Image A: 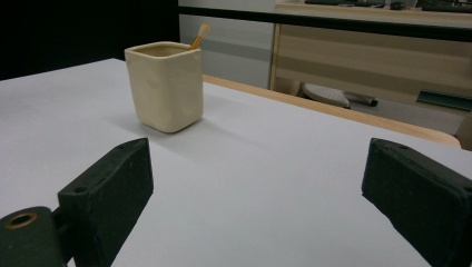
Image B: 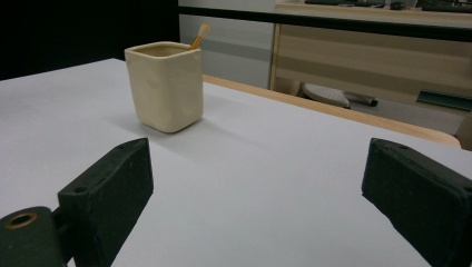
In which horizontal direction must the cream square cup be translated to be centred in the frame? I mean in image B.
right
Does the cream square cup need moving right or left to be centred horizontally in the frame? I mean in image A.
right
